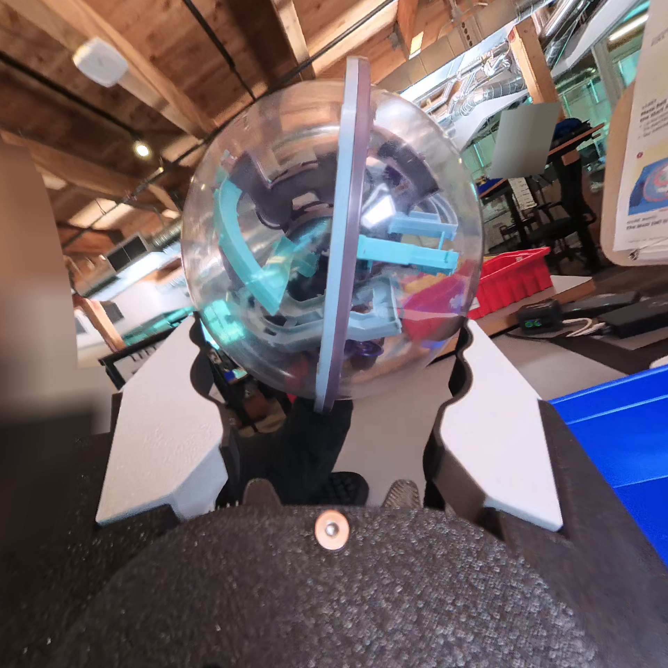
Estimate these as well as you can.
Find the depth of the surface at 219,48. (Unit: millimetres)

2513 mm

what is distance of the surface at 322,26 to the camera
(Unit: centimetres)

290 cm

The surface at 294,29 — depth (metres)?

2.33 m

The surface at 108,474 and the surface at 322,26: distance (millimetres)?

4278 mm

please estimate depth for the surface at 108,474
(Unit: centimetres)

6 cm

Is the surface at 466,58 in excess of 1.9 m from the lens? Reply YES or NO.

YES

